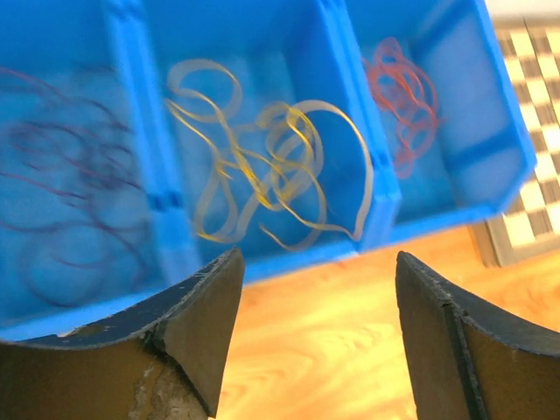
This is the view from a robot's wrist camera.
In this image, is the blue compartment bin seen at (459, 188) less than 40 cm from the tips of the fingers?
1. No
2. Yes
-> 2. Yes
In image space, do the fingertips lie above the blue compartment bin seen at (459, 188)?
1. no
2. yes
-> 1. no
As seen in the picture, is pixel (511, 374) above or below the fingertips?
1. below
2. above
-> 1. below
